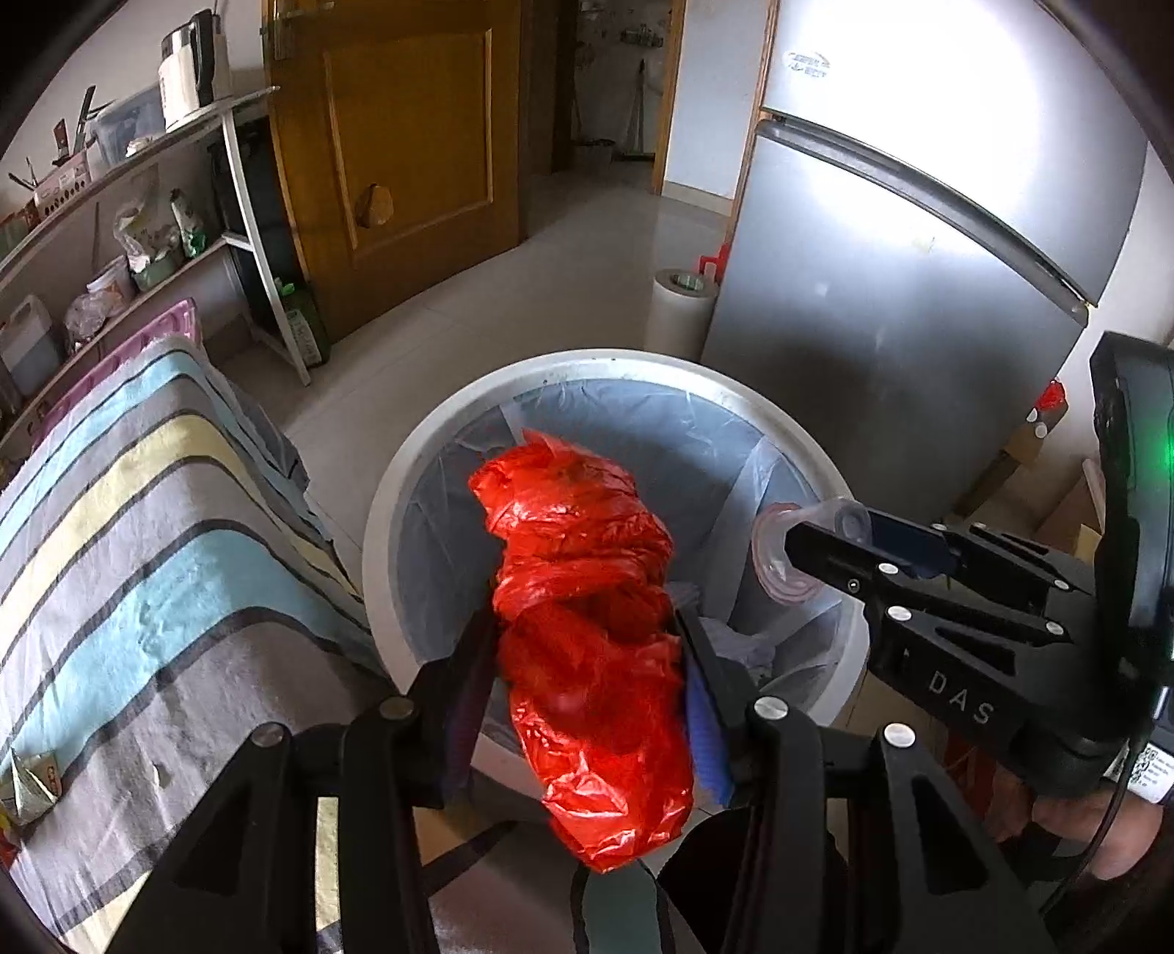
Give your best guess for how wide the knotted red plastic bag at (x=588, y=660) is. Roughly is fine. 4 cm.
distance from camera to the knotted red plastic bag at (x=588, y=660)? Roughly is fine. 9 cm.
